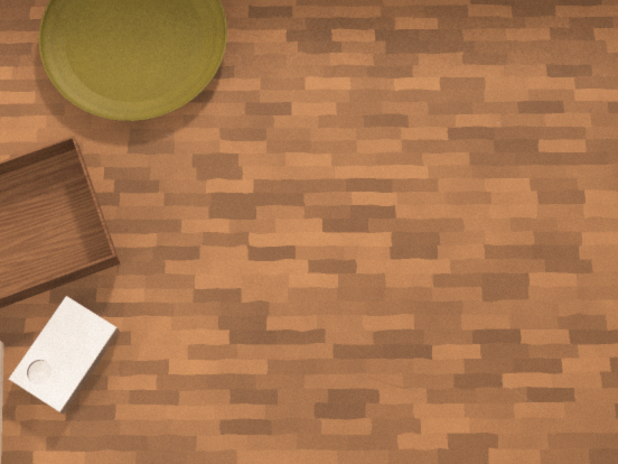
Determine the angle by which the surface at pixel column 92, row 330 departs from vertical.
90 degrees.
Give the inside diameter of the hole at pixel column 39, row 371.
1.5 centimeters.
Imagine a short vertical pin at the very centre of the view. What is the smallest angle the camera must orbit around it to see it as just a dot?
17 degrees.
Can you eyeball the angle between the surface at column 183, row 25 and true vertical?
90 degrees.
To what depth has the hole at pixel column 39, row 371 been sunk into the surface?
0.4 centimeters.
